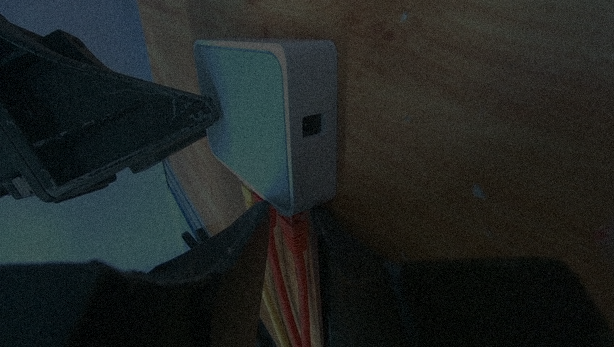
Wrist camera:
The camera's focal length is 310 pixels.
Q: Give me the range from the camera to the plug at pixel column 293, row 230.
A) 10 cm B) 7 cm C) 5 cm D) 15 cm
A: D
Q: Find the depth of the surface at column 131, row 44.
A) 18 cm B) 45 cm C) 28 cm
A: B
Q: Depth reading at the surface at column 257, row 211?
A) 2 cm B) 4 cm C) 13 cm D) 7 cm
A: C
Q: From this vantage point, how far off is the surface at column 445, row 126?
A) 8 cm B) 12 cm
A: A
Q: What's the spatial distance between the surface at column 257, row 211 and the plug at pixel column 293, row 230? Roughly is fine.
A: 3 cm
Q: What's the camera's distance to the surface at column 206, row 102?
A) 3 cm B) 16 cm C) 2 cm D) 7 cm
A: B
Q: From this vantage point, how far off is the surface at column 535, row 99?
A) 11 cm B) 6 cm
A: B
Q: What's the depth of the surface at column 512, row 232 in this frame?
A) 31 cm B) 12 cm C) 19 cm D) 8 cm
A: D
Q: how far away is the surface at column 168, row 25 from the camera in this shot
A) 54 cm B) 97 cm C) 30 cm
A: C
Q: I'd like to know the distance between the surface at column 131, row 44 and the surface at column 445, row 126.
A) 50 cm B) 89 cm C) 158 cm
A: A
